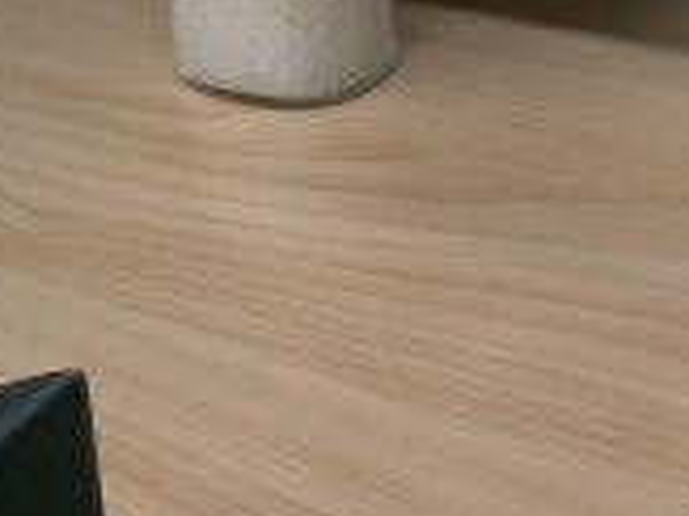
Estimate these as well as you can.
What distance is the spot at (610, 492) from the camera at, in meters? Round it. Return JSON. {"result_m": 0.12}
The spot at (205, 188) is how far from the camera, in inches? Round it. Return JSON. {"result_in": 8}
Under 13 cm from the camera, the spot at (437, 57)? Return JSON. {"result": false}
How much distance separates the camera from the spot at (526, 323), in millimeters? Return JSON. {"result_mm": 153}
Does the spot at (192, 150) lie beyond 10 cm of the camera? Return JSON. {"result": true}
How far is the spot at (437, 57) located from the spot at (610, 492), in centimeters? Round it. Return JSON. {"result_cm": 15}
